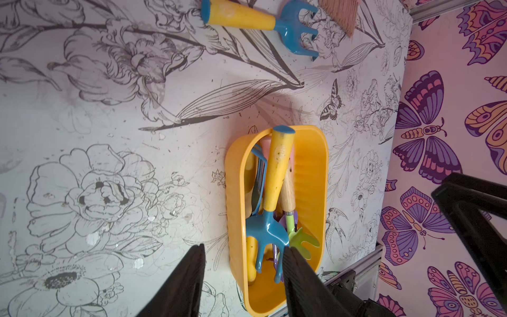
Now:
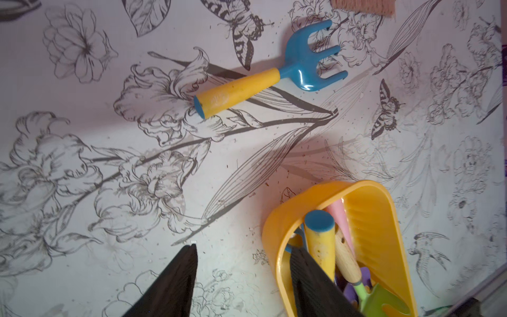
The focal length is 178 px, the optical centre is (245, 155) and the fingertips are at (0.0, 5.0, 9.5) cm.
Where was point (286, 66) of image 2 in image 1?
[281, 20]
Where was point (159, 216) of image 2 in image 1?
[134, 93]
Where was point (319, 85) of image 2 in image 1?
[298, 51]
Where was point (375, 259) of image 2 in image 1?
[303, 207]
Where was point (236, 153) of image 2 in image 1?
[223, 73]
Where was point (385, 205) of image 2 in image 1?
[322, 159]
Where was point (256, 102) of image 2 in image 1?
[249, 39]
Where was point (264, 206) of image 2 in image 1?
[233, 133]
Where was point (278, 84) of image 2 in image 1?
[270, 34]
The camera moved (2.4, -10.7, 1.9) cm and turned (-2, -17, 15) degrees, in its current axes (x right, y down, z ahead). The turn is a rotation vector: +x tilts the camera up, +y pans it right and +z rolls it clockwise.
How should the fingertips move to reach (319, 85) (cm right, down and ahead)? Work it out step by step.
In image 1: (298, 51)
Lens distortion: small
Without the rotation = (298, 51) rotated by (2, 17, -15) degrees = (328, 10)
Disparity in y = 10 - 85 = -75 px
Pixels from centre = 10 - 155 = -145 px
Depth = (focal length * move down - pixels from centre * move ahead) / disparity = (178 * (-10.7) - (-145) * 1.9) / (-75) = (-1904.6 - (-275.5)) / (-75) = -1629.1 / (-75) = 21.7 cm
Right of the camera ≈ 9.1 cm
Down from the camera ≈ -8.0 cm
From the fingertips = (right, down, depth) - fingertips = (9.1, -8.0, 21.7) - (0.0, 5.0, 9.5) = (9.1, -13.0, 12.2) cm
Between the fingers? no
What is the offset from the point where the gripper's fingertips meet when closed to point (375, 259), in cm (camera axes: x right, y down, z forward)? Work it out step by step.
In image 1: (303, 207)
Lens distortion: small
Without the rotation = (303, 207) rotated by (2, 17, -15) degrees = (382, 182)
Disparity in y = 182 - 259 = -77 px
Pixels from centre = 182 - 155 = 27 px
Depth = (focal length * move down - pixels from centre * move ahead) / disparity = (178 * (-10.7) - 27 * 1.9) / (-77) = (-1904.6 - 51.3) / (-77) = -1955.9 / (-77) = 25.4 cm
Right of the camera ≈ 18.7 cm
Down from the camera ≈ 13.9 cm
From the fingertips = (right, down, depth) - fingertips = (18.7, 13.9, 25.4) - (0.0, 5.0, 9.5) = (18.7, 8.9, 15.9) cm
Between the fingers? no
